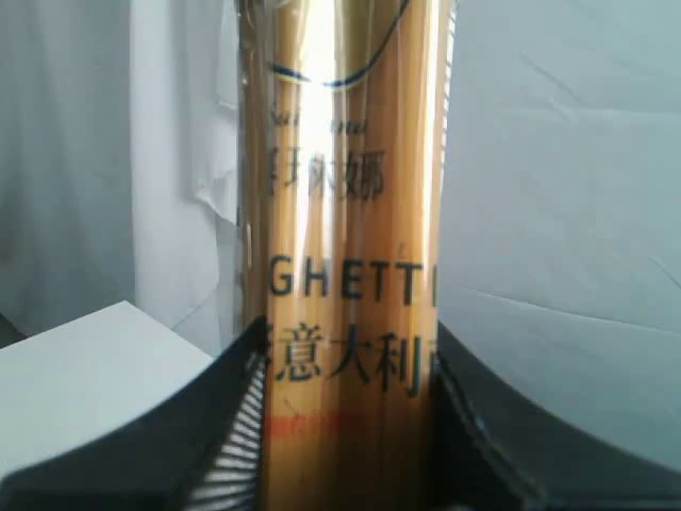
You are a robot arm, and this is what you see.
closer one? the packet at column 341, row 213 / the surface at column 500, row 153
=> The packet at column 341, row 213 is closest.
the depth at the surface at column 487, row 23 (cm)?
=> Around 61.2 cm.
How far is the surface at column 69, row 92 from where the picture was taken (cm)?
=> About 125.0 cm.
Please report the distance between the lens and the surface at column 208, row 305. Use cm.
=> The camera is 119.9 cm from the surface at column 208, row 305.
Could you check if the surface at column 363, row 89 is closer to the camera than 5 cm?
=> Nope.
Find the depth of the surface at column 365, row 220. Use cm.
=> 10.0 cm, roughly.
